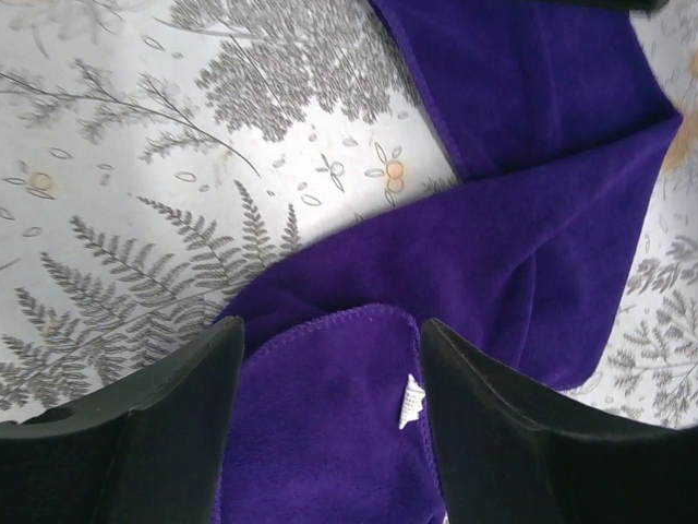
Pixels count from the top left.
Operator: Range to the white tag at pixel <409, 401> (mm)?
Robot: 243 mm
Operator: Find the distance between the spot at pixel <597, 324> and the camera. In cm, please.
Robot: 28.2 cm
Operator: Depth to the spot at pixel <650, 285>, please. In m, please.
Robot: 0.314 m
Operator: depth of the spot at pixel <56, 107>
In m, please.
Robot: 0.193 m
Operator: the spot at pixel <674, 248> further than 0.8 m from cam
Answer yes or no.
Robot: no
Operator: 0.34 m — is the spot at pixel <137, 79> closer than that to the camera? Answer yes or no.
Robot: yes
